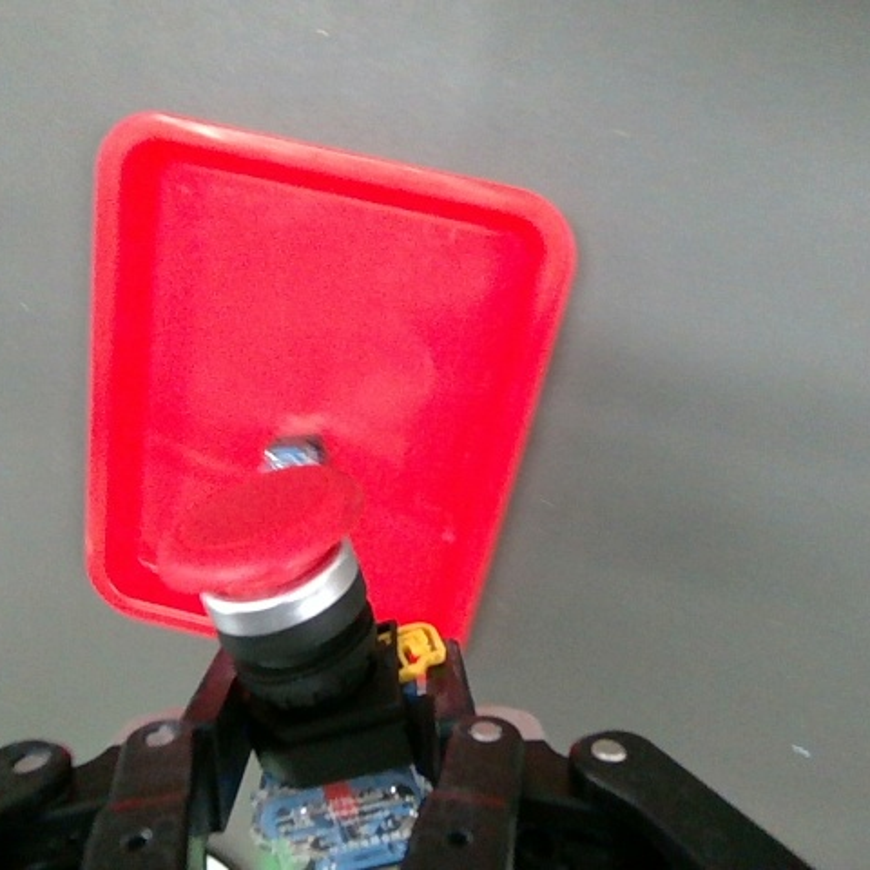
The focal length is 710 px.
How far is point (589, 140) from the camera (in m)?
0.373
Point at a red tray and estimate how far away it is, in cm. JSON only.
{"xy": [290, 289], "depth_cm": 42.1}
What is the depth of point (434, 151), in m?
0.384
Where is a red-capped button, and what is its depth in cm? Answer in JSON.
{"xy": [249, 542], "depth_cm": 12.7}
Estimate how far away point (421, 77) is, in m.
0.371
